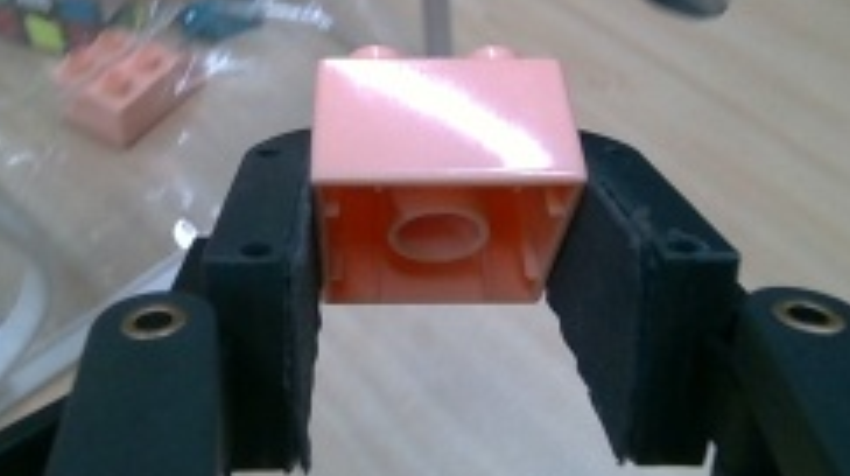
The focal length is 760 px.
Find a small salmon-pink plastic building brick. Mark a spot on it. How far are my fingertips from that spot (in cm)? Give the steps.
Where the fingertips would meet: pixel (433, 181), depth ≈ 11.2 cm
Small salmon-pink plastic building brick: pixel (445, 176), depth ≈ 8.5 cm
Ahead = object depth − fingertip depth = 8.5 − 11.2 = -2.7 cm
Right of the fingertips ≈ -0.1 cm
Down from the fingertips ≈ -0.2 cm
Distance = √(ahead² + right² + down²) = √((-2.7)² + (-0.1)² + (-0.2)²) = 2.7 cm
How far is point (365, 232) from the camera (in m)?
0.091
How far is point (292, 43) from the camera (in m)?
0.324
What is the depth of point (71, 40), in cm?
29.4
